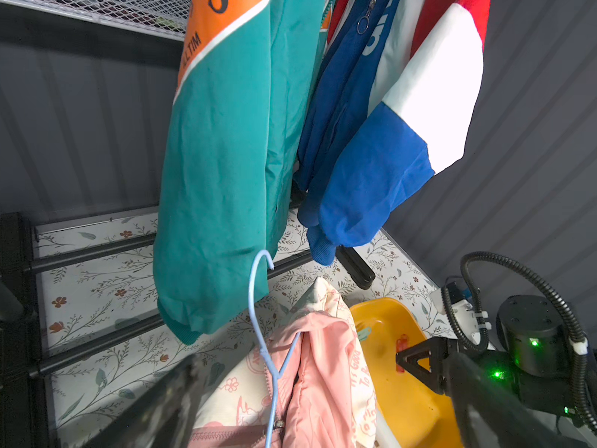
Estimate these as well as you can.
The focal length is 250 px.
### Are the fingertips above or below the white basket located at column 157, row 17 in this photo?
below

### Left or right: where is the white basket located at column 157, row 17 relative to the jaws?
left

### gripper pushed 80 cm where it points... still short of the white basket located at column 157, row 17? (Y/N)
N

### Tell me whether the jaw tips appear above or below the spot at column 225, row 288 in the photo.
below

